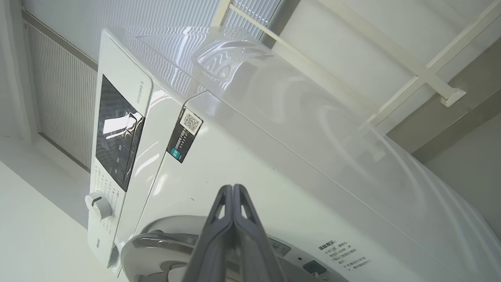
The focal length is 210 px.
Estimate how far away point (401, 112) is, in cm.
77.4
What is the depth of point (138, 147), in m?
0.264
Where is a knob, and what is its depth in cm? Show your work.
Pixel: (98, 206)
Opposite edges: (90, 192), (106, 217)
Apparent span = sqrt((106 - 90)^2 + (217 - 192)^2) = 30 px
Real span: about 5.3 cm
Depth = focal length * real span / apparent span = 210 * 5.3 / 30 = 37.1 cm
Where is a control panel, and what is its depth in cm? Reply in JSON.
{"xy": [117, 135], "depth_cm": 27.4}
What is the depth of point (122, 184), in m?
0.320
